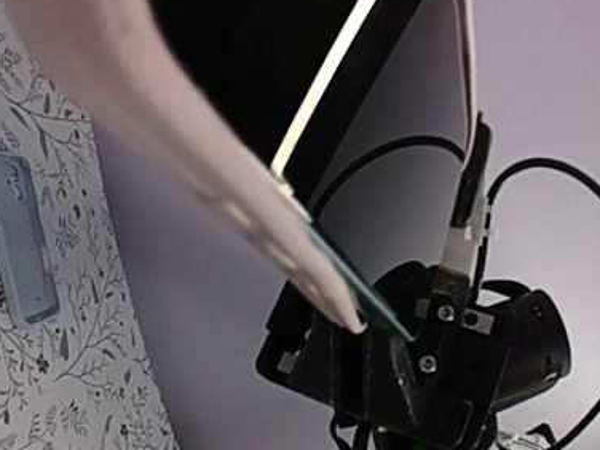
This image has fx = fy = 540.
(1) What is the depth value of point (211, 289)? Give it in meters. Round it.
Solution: 0.73 m
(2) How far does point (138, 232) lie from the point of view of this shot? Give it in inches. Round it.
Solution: 28 in
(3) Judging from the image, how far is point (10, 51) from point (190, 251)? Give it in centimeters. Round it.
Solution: 35 cm
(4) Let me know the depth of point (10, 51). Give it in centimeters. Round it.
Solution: 48 cm
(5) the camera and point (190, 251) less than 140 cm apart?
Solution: yes
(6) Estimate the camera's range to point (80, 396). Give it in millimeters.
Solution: 480 mm
